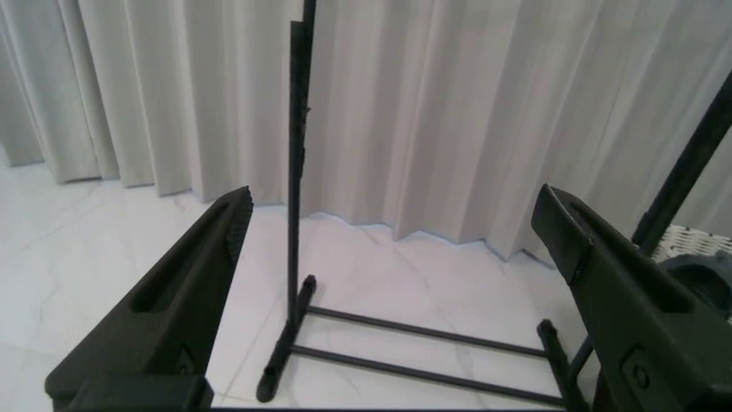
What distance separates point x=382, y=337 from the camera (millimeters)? 1004 millimeters
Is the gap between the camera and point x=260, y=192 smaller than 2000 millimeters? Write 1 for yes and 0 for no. 1
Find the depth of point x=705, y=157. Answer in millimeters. 633 millimeters
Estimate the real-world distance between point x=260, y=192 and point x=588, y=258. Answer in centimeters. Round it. 140 centimeters
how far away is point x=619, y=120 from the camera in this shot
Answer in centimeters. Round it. 113 centimeters
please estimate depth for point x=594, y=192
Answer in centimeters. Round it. 125 centimeters
